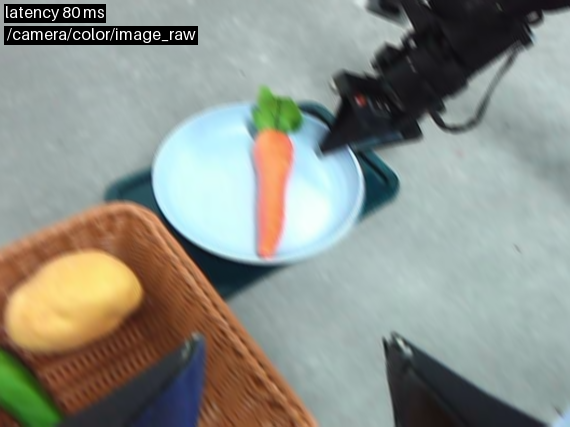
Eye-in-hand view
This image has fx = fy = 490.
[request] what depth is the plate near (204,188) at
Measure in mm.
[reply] 495 mm
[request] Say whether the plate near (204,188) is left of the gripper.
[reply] yes
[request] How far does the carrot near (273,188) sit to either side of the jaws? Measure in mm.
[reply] left by 25 mm
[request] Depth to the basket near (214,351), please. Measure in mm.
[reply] 362 mm
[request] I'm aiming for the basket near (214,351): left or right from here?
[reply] left
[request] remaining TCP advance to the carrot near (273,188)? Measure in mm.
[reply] 369 mm
